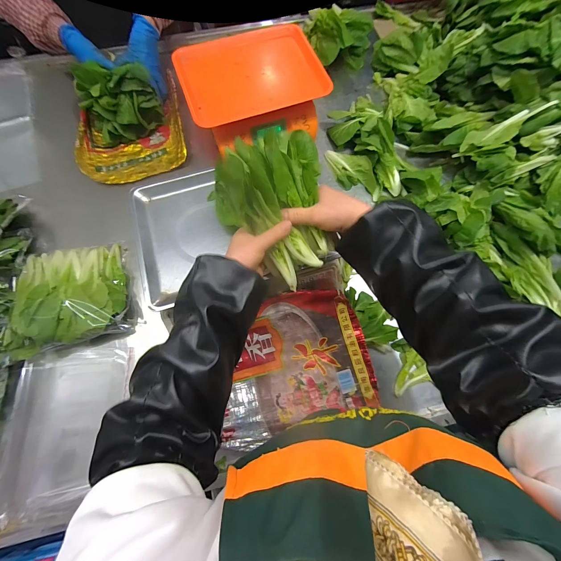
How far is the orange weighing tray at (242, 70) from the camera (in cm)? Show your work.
Edges: (182, 92), (316, 55)
Actual span: about 29.8 cm
Span in pixels = sqrt((316 - 182)^2 + (92 - 55)^2) = 139 px
Focal length: about 260 px
Distance from the camera = focal length * actual span / span in pixels = 260 * 29.8 / 139 = 55.7 cm
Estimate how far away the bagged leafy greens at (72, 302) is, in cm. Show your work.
Edges: (12, 302), (128, 302)
Actual span: about 22.5 cm
Span in pixels = 128 - 12 = 116 px
Distance from the camera = focal length * actual span / span in pixels = 260 * 22.5 / 116 = 50.4 cm
